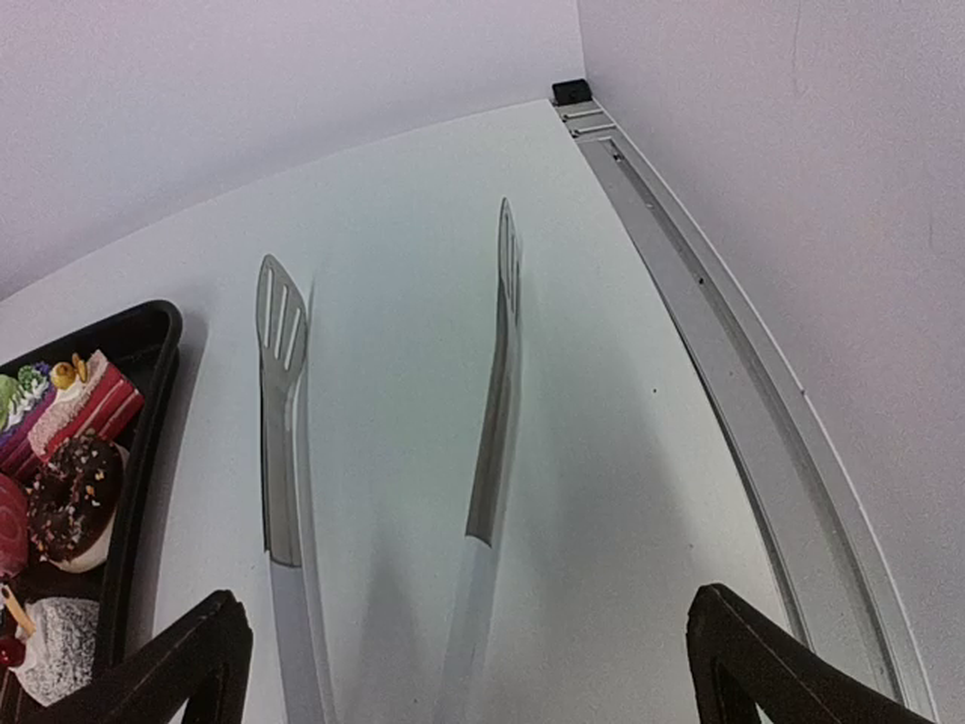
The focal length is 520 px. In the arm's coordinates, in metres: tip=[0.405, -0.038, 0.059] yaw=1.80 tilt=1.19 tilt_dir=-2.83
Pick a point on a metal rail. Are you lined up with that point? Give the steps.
Metal rail: pixel (724, 346)
Where the gripper would land, going straight down: (510, 665)
Error right in the picture ≈ 0.098 m
Error up in the picture ≈ 0.114 m
Picture right, in the arm's axes = (cos(yaw), sin(yaw)) = (cos(1.80), sin(1.80)) = (-0.227, 0.974)
Picture up, in the arm's axes = (-sin(yaw), cos(yaw)) = (-0.974, -0.227)
Move = error right × picture right + error up × picture up = 0.098 × (-0.227, 0.974) + 0.114 × (-0.974, -0.227) = (-0.133, 0.070) m
Goal = tip + move = (0.405, -0.038) + (-0.133, 0.070) = (0.272, 0.032) m
Length of the move = √((-0.133)² + 0.070²) = 0.150 m
Lined up (within 0.02 m)? 0.150 ≥ 0.02, so no
